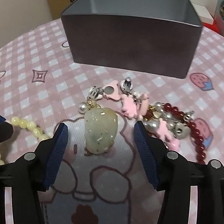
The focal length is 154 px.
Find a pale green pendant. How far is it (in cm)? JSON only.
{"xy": [101, 132], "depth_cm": 12.7}
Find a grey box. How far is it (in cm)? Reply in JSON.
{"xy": [132, 41], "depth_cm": 14.3}
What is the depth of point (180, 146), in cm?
11.4
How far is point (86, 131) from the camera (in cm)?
13.2
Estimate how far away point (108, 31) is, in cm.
14.2
